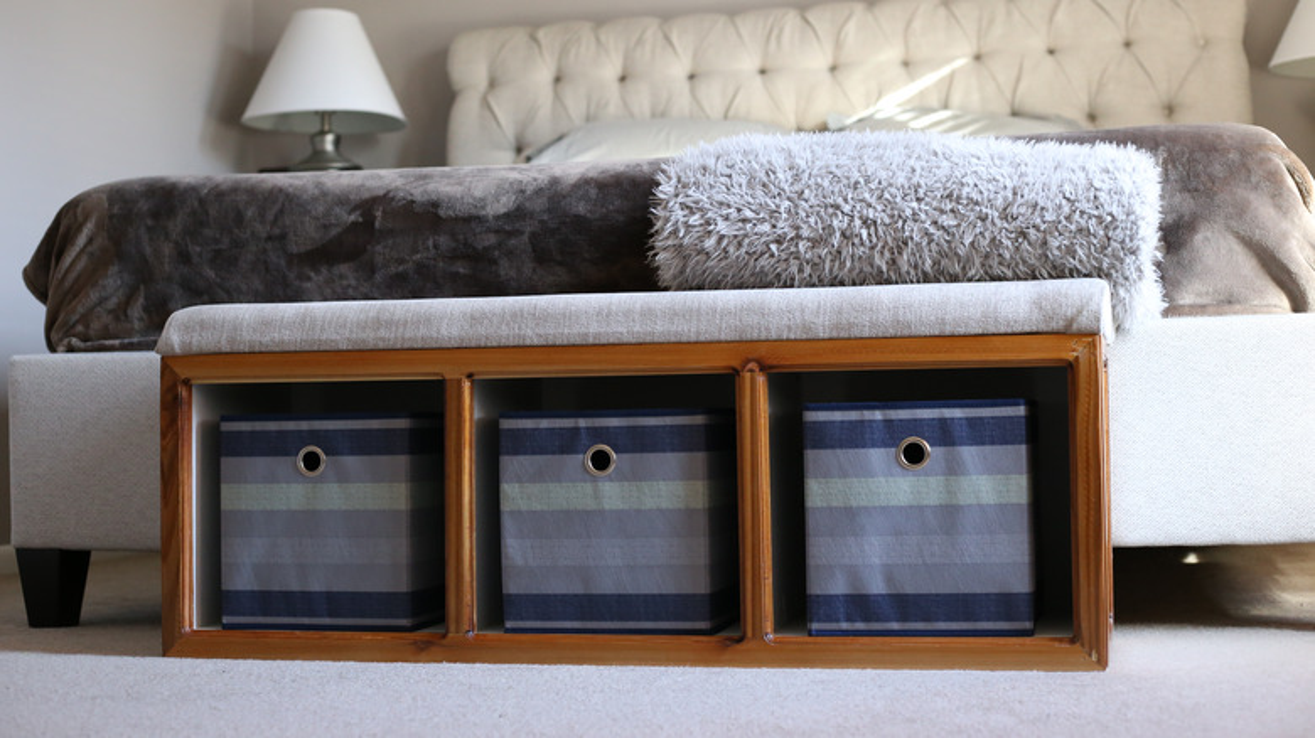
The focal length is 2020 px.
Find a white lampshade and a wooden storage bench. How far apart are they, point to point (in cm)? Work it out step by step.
White lampshade: at (324, 80), depth ≈ 451.2 cm
Wooden storage bench: at (653, 374), depth ≈ 235.1 cm
Offset across the image ≈ 98.8 cm
Depth offset = 451.2 − 235.1 = 216.1 cm
Straight-line distance = √(offset across the image² + depth offset²) = √(98.8² + 216.1²) = 237.6 cm
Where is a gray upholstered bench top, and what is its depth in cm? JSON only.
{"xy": [643, 320], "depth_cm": 226.0}
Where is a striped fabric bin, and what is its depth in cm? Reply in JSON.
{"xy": [619, 521], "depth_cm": 228.8}
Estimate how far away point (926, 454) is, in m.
2.216
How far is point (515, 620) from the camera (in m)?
2.318
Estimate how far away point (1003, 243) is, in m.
2.313
